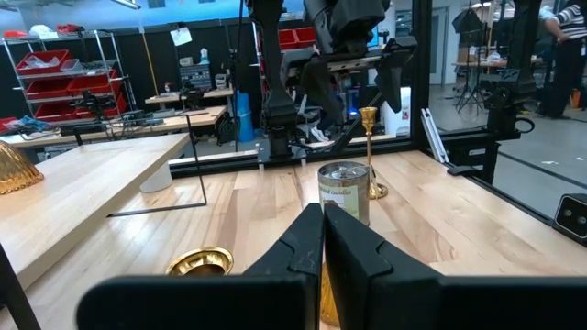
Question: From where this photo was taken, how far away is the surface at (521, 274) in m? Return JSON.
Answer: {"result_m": 0.33}

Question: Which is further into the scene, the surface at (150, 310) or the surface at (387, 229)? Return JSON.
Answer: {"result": "surface at (387, 229)"}

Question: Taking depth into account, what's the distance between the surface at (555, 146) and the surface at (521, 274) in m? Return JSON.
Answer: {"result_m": 3.49}

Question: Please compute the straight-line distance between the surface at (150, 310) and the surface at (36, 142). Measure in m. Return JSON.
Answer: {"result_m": 2.64}

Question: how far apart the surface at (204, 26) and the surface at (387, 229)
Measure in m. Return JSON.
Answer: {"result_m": 4.76}

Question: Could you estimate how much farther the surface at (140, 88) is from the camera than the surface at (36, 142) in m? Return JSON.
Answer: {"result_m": 2.46}

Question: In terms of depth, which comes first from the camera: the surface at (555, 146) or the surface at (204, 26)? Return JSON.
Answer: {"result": "surface at (555, 146)"}

